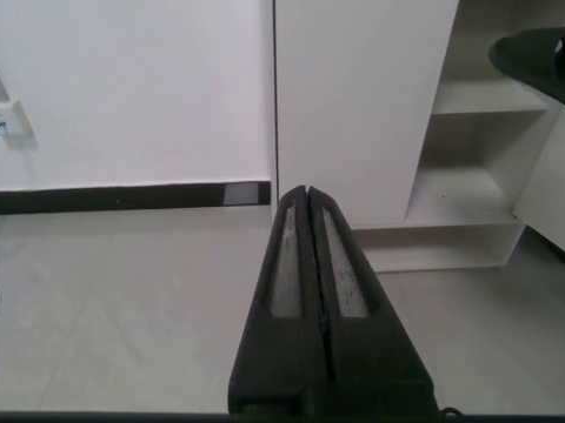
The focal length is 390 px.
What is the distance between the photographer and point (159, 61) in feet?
2.12

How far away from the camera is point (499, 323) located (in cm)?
62.4

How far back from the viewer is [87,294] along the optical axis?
0.65m

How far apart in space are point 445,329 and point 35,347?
25.33 inches

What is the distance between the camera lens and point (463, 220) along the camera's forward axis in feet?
2.08

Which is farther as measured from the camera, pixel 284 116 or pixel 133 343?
pixel 133 343

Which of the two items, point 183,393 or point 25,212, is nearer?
point 183,393

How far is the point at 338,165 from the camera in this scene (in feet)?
1.76

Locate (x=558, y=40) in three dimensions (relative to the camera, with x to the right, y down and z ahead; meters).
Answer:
(0.197, -0.122, 0.276)

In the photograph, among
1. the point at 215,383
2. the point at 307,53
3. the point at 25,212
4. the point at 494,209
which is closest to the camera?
the point at 307,53

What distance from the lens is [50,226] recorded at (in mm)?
770

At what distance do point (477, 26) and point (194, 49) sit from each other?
18.29 inches

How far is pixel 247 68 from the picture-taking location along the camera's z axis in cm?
66.1

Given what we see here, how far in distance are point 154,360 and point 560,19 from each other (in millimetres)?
746

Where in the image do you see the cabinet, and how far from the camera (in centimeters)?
(477,165), 73.2 centimeters

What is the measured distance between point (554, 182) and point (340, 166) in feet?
1.01

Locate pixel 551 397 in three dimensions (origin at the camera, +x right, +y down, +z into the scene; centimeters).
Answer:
(37.2, 25.9, 53.0)

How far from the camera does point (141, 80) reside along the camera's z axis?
2.168 ft
